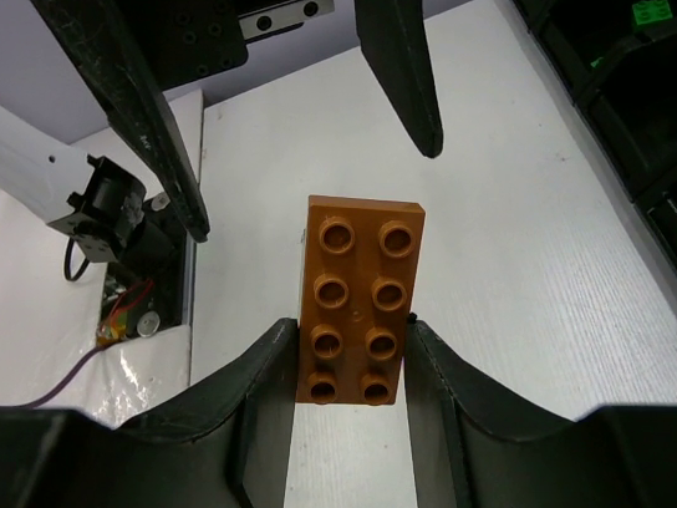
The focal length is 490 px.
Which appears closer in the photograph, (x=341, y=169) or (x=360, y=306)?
(x=360, y=306)

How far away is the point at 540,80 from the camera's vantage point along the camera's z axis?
52.5 cm

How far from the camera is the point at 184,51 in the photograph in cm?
18.4

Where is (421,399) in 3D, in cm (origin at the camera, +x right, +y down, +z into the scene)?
(1.8, 3.1, 10.5)

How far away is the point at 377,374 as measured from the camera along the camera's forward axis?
14.6 cm

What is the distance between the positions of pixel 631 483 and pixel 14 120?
1.684 feet

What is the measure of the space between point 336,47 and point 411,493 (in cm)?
58.8

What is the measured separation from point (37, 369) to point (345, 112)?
483 millimetres

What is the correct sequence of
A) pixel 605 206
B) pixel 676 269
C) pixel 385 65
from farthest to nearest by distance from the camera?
1. pixel 605 206
2. pixel 676 269
3. pixel 385 65

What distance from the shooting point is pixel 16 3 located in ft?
2.022

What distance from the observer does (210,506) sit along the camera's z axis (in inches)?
2.45

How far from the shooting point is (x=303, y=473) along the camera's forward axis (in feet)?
1.353

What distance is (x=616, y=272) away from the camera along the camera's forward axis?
39.9 cm

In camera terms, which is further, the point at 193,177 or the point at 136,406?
the point at 136,406

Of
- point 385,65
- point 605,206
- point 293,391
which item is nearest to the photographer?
point 293,391

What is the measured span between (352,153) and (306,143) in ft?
0.227

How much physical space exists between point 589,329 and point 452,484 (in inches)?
14.35

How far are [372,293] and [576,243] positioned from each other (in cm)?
35.2

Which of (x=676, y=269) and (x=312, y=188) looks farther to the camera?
(x=312, y=188)

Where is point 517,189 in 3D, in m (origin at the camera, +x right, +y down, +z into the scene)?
(0.173, -0.062, 0.471)

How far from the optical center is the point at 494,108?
1.735ft

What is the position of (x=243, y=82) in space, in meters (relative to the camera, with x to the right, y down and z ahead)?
(-0.142, -0.256, 0.738)

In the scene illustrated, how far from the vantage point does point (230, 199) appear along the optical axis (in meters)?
0.609
